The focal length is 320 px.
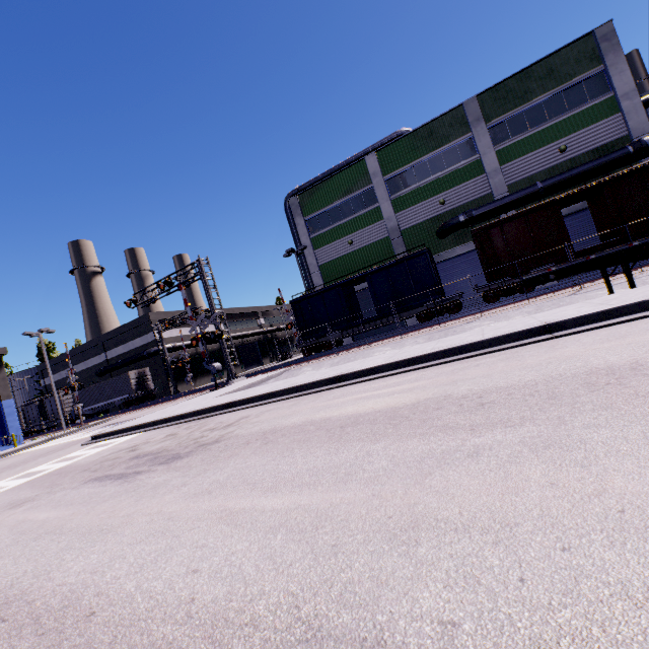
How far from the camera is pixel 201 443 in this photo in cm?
672

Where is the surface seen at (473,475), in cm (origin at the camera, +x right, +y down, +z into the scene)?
(112, 113, 244)

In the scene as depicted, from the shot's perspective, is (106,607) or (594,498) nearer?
(594,498)

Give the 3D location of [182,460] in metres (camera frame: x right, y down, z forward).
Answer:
(-2.51, 2.41, 5.72)

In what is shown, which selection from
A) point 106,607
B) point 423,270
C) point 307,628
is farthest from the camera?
point 423,270

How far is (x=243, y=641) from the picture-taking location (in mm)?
1588

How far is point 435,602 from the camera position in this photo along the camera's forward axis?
58.3 inches

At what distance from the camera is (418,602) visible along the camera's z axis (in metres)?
1.51

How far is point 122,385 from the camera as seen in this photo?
3728 centimetres

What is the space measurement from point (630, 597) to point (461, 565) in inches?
25.4

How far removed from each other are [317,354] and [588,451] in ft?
78.1

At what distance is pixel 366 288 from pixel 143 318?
1170 inches

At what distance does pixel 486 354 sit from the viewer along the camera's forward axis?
6953 mm

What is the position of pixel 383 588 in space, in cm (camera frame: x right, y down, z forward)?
(30, 134, 165)

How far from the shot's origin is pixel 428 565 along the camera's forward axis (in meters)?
1.71

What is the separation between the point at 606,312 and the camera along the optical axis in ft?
20.8

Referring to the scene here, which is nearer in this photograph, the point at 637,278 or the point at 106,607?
the point at 106,607

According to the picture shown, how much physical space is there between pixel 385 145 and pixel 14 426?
4711 centimetres

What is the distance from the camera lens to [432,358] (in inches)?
308

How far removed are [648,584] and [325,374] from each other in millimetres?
9068

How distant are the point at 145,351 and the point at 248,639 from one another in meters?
44.2

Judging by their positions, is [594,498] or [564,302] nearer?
[594,498]

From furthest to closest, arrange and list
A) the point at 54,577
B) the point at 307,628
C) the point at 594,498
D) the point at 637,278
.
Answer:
the point at 637,278 > the point at 54,577 > the point at 594,498 > the point at 307,628
